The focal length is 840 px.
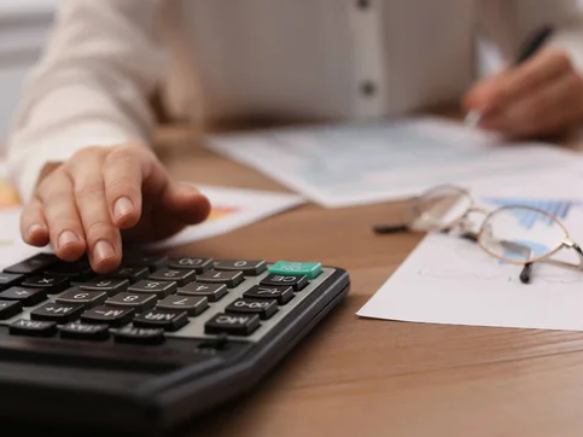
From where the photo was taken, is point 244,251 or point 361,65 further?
point 361,65

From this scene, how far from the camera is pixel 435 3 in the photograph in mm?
1229

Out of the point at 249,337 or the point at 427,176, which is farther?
the point at 427,176

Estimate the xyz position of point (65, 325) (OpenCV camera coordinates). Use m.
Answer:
(-0.09, 0.04, 0.34)

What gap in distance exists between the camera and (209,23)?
117cm

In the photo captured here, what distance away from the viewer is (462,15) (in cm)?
126

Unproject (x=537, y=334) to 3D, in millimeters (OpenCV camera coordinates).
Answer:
(112, 53, 382)

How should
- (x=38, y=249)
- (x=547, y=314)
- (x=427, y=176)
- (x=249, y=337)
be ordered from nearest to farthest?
1. (x=249, y=337)
2. (x=547, y=314)
3. (x=38, y=249)
4. (x=427, y=176)

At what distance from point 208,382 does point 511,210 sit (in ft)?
1.10

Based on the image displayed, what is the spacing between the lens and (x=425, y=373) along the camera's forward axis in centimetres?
35

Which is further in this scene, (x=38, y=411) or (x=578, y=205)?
(x=578, y=205)

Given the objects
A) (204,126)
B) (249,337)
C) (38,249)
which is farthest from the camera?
(204,126)

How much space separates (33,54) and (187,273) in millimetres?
2098

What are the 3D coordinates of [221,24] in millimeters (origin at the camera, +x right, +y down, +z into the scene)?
(-97, -268, 1168)

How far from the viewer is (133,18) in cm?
102

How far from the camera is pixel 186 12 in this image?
3.81 ft

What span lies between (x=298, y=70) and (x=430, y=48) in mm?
214

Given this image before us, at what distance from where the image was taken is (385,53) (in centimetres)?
120

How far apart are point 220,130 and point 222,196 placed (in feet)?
1.25

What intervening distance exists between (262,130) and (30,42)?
4.91ft

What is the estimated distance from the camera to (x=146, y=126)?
0.94 metres

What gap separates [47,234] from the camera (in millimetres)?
501

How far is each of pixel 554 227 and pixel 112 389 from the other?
35 cm
